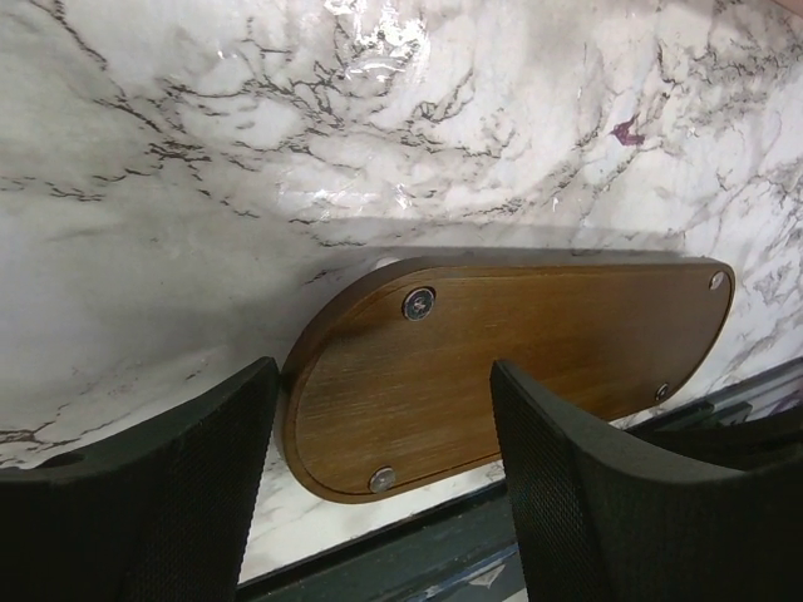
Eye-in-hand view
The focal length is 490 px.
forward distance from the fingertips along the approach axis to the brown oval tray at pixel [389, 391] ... 0.3 in
